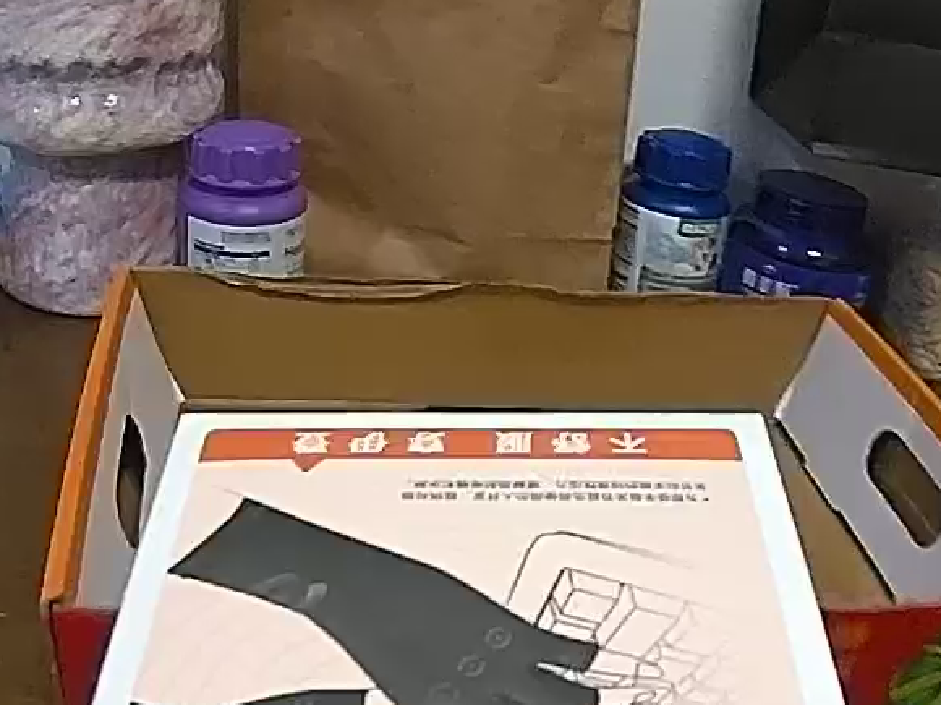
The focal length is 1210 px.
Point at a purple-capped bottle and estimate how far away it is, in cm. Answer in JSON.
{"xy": [246, 167], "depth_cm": 56.3}
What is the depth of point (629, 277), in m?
0.669
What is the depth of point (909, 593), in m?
0.465
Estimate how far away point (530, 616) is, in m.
0.150
